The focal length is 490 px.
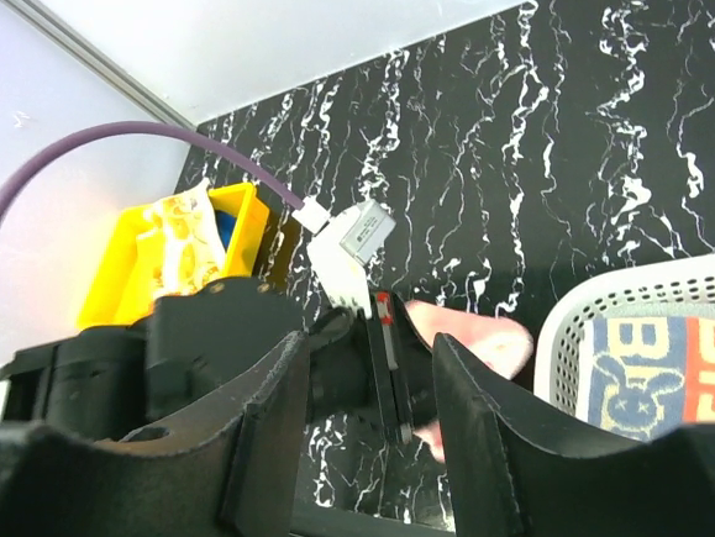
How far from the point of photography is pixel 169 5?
0.82 m

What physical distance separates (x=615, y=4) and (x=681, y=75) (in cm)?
15.7

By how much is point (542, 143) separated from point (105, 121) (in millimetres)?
823

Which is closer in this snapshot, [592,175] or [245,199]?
[592,175]

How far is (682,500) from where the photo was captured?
34mm

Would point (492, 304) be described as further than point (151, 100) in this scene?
No

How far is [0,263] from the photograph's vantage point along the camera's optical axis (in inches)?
31.60

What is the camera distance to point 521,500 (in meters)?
0.06

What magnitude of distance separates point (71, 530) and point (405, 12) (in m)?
0.83

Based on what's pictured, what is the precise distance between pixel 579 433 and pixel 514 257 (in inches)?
19.16

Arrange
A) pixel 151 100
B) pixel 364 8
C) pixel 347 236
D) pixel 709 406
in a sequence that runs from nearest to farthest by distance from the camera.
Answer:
1. pixel 347 236
2. pixel 709 406
3. pixel 364 8
4. pixel 151 100

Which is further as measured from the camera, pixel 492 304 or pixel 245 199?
pixel 245 199

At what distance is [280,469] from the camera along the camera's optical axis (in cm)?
10.6

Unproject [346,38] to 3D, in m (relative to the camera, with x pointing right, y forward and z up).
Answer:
(-0.018, 0.819, 0.385)

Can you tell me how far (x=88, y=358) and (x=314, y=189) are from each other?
552 millimetres

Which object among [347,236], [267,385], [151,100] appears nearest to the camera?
[267,385]

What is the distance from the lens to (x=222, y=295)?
0.759ft

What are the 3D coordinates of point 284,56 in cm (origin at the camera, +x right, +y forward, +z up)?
(-13.0, 87.7, 38.0)

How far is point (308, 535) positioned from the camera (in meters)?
0.53

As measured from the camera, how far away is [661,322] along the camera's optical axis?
1.121 feet

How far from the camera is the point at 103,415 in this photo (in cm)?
24.5

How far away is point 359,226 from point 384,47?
24.72 inches

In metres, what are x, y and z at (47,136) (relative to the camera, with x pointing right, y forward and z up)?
(-0.548, 0.875, 0.233)
